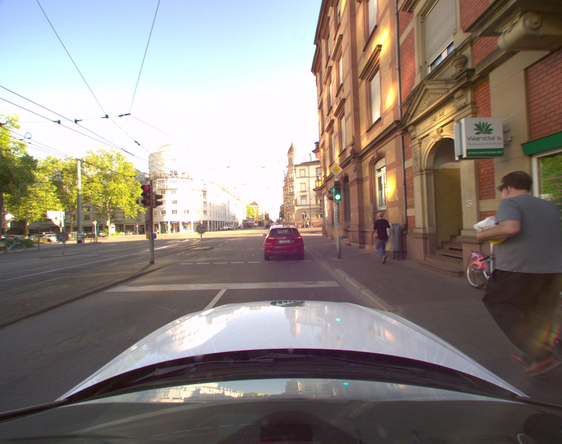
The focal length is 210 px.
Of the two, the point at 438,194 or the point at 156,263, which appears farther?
the point at 156,263

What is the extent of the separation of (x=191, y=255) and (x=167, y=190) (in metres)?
56.6

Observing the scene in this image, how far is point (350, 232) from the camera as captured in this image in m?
11.8

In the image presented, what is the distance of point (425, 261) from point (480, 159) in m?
3.21

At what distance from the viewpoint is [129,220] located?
65627 millimetres

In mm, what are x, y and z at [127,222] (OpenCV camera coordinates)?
(-49247, 586, 65609)

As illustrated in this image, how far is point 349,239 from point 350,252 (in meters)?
2.37

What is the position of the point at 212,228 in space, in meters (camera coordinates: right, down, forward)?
(-23.85, 2.54, 69.33)

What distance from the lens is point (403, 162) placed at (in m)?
7.29

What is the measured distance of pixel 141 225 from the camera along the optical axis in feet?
225

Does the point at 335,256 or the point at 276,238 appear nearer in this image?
the point at 276,238

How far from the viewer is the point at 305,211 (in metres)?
59.2

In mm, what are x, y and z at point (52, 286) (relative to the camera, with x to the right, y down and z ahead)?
(-5801, 1624, 5256)

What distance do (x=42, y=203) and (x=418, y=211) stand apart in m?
48.2

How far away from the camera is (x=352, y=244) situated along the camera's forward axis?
37.7 feet

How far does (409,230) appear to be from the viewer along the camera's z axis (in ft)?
23.3

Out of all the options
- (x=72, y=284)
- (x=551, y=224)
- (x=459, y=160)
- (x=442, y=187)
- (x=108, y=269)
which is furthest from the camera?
(x=108, y=269)

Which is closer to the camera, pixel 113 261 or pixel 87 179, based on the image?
pixel 113 261

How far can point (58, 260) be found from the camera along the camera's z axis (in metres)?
10.1

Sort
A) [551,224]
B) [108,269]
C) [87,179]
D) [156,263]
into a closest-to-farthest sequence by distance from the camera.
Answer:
[551,224] < [108,269] < [156,263] < [87,179]

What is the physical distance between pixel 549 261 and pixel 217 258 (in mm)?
9521

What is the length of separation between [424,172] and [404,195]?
115 cm

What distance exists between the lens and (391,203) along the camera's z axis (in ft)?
26.8
